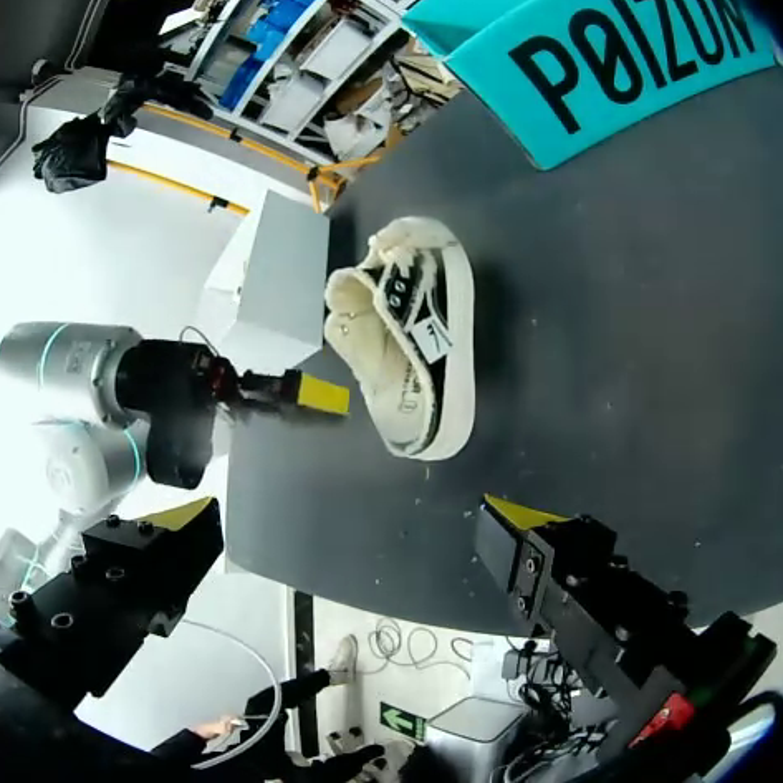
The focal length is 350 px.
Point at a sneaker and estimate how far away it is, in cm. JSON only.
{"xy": [399, 323], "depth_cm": 27.1}
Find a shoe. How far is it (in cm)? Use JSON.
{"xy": [343, 666], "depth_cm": 124.9}
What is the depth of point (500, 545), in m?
0.082
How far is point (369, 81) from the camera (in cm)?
169.0
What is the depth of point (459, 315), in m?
0.295
